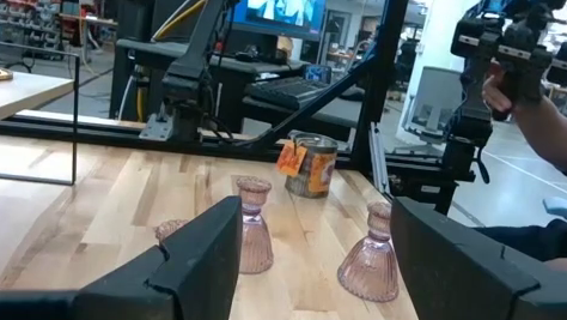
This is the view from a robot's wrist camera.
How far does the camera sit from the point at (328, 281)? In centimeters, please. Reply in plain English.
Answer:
In camera coordinates, the point at (328, 281) has a depth of 36.7 cm.
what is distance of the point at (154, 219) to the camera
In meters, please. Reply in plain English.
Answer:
Along the camera's viewing axis, the point at (154, 219) is 0.403 m out.
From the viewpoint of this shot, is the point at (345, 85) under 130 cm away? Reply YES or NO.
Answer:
YES.
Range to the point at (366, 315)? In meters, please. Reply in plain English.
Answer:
The distance from the camera to the point at (366, 315) is 0.333 m.
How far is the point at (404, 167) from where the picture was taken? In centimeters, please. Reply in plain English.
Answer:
The camera sees the point at (404, 167) at a depth of 74.9 cm.
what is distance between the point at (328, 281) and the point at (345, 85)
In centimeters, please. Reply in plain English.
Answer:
The direct distance between the point at (328, 281) and the point at (345, 85) works out to 43.7 cm.
